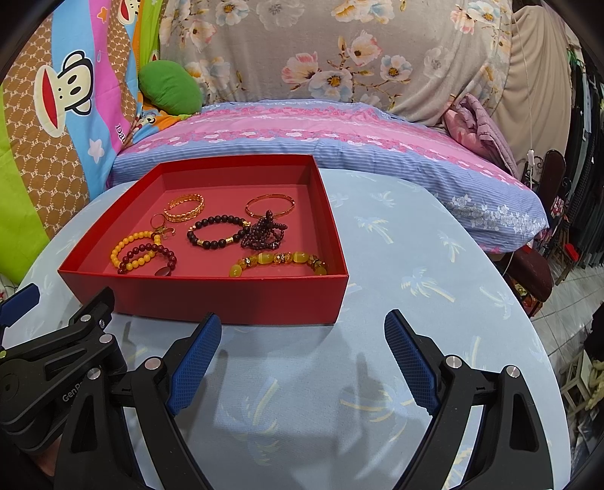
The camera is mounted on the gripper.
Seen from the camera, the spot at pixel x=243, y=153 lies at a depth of 42 cm.
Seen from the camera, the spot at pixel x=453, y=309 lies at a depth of 17 cm.
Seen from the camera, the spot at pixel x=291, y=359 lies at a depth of 14 cm.
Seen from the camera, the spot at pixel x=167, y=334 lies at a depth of 15 cm.
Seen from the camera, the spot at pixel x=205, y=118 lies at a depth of 71 cm.
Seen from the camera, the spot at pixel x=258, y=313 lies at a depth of 15 cm.
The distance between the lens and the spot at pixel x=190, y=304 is 14 cm.
